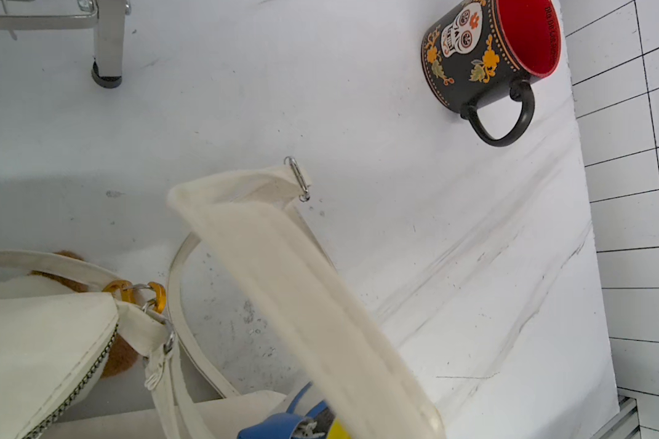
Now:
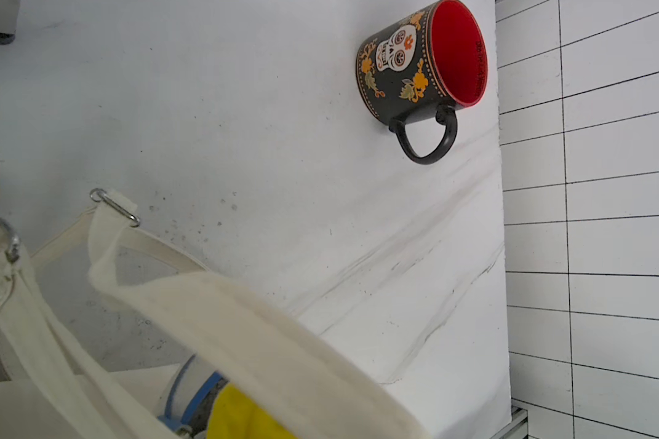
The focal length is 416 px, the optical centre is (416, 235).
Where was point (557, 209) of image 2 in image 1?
[649, 178]
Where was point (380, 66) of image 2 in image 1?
[446, 52]
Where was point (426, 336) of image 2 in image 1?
[520, 327]
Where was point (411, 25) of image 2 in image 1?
[476, 2]
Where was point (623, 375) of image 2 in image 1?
out of view
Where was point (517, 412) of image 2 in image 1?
[624, 402]
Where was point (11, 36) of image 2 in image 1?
[119, 78]
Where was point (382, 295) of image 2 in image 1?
[471, 287]
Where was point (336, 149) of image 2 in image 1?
[410, 143]
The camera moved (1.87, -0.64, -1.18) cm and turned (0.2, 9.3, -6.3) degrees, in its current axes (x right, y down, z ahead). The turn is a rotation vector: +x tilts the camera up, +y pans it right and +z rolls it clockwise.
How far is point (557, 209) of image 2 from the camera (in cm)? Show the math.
Same point in image 1: (649, 178)
Lens distortion: small
Without the rotation = (649, 178) rotated by (-0.2, -9.3, 6.3) degrees = (571, 204)
Parallax in x = 571 - 557 = 14 px
Pixels from centre = 571 - 416 = 155 px
Depth = (focal length * move right - pixels from centre * move ahead) / parallax = (416 * 1.87 - 155 * (-1.18)) / 14 = (777.92 - (-182.9)) / 14 = 960.82 / 14 = 68.6 cm
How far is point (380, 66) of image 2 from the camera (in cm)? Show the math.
Same point in image 1: (446, 52)
Lens distortion: small, but non-square pixels can throw off triangulation
Depth by eye ≈ 43.3 cm
